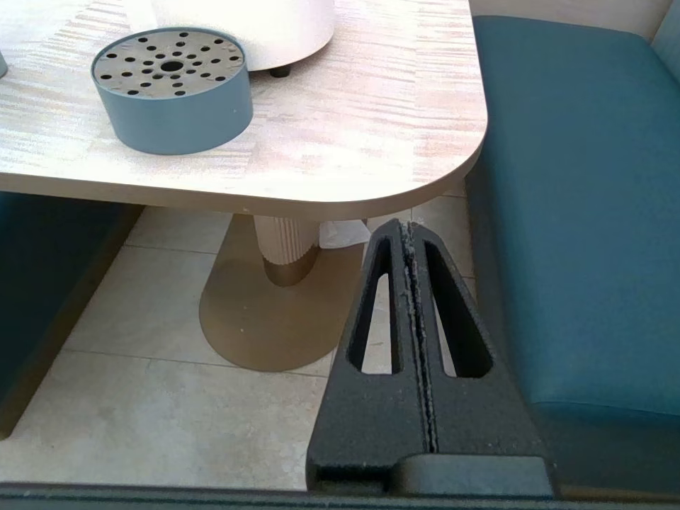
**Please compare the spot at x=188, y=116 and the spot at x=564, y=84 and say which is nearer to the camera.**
the spot at x=188, y=116

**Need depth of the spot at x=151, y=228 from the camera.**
136.2 centimeters

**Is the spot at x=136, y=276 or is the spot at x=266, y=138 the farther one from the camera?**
the spot at x=136, y=276

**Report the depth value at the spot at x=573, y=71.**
111.1 centimeters

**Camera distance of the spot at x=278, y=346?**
112.2 centimeters

